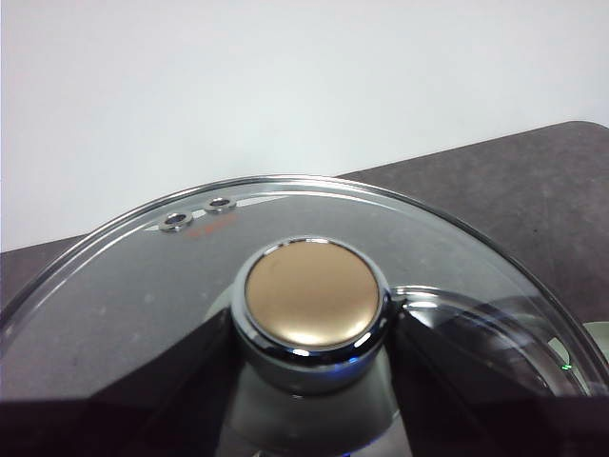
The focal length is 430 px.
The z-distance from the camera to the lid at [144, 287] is 0.178 metres.
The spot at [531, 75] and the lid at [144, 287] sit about 0.936 metres from each other.
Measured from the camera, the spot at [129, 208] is 0.777 metres away.
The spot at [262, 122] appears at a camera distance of 0.764 metres.
